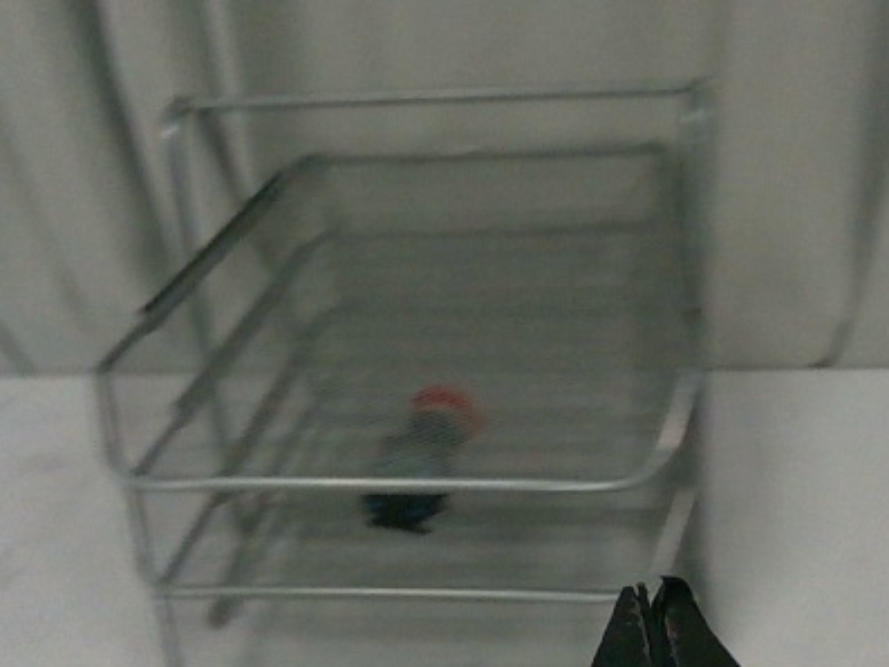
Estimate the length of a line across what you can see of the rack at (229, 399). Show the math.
Real size ~ 25.6 cm
Opposite edges: (99, 391), (697, 397)
Size in pixels = sqrt((697 - 99)**2 + (397 - 391)**2) = 598 px
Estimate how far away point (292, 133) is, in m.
0.57
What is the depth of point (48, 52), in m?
0.56
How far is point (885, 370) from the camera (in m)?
0.67
